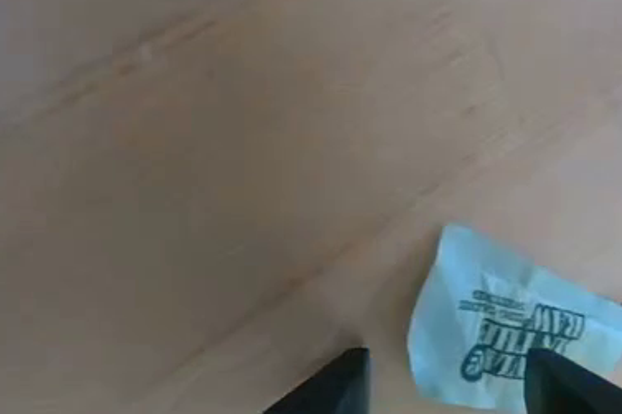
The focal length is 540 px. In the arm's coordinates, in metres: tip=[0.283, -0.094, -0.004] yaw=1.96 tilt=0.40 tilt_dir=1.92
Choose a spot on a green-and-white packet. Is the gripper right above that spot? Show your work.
Green-and-white packet: at (510, 325)
Going straight down, the gripper lands at: (424, 364)
Error right in the image ≈ 0.021 m
Error up in the image ≈ 0.006 m
Image right, in the arm's axes = (cos(yaw), sin(yaw)) = (cos(1.96), sin(1.96)) = (-0.379, 0.925)
Image up, in the arm's axes = (-sin(yaw), cos(yaw)) = (-0.925, -0.379)
Move = error right × image right + error up × image up = 0.021 × (-0.379, 0.925) + 0.006 × (-0.925, -0.379) = (-0.014, 0.017) m
Goal = tip + move = (0.283, -0.094) + (-0.014, 0.017) = (0.269, -0.077) m
Length of the move = √((-0.014)² + 0.017²) = 0.022 m
Lined up (within 0.02 m)? 0.022 ≥ 0.02, so no
